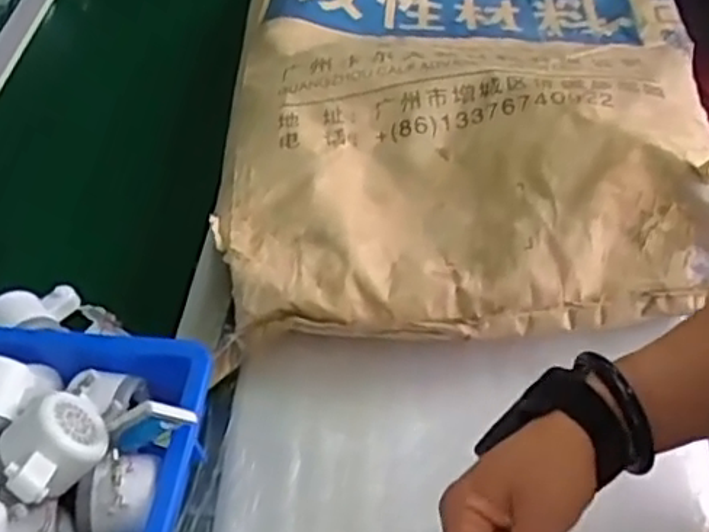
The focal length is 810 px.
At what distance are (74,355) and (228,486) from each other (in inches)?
6.29

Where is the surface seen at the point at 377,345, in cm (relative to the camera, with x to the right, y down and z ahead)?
(1.8, 6.4, 65.3)

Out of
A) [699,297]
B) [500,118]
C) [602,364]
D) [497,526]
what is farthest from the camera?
[500,118]

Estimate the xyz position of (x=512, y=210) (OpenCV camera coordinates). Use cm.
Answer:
(13.1, -4.7, 66.7)

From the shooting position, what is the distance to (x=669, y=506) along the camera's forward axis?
23.10 inches

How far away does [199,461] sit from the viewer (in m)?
0.642

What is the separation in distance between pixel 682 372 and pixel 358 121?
0.388 metres

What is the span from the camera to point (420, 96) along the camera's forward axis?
71.7 cm

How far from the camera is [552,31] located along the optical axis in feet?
2.970

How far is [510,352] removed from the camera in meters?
0.651

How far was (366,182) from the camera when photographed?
0.698 metres

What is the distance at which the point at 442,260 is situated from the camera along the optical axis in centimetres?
66.5

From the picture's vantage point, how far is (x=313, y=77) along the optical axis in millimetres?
763

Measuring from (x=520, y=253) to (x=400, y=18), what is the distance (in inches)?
15.06

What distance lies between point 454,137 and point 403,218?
86 mm

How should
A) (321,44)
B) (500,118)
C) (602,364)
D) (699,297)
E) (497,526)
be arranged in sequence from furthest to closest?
(321,44)
(500,118)
(699,297)
(602,364)
(497,526)

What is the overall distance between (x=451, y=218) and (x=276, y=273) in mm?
153

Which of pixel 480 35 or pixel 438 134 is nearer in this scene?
pixel 438 134

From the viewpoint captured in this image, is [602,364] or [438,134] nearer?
[602,364]

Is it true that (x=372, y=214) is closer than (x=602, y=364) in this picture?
No

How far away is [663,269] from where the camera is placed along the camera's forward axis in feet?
2.064

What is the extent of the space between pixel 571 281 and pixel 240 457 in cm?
29.8

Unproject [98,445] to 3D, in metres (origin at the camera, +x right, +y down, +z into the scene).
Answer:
(-0.173, 0.121, 0.549)
